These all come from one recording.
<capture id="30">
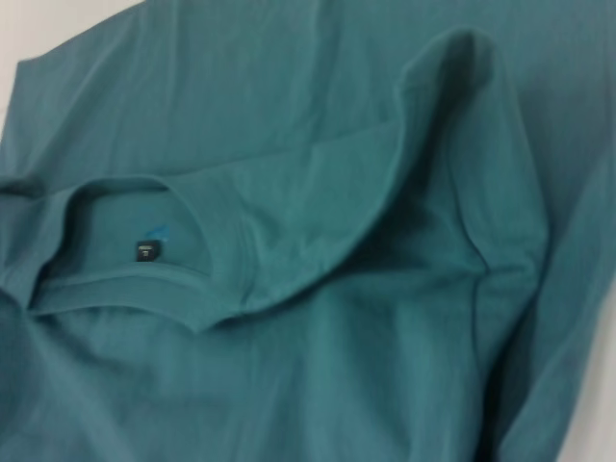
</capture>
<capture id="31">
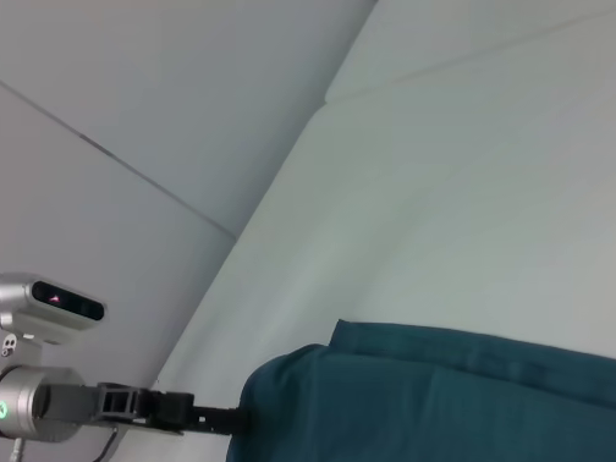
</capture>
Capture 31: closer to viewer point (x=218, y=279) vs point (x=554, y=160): point (x=554, y=160)
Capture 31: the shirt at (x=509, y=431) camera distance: 39.9 cm
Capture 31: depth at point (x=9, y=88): 101.8 cm
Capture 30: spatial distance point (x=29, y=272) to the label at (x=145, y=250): 10.5 cm
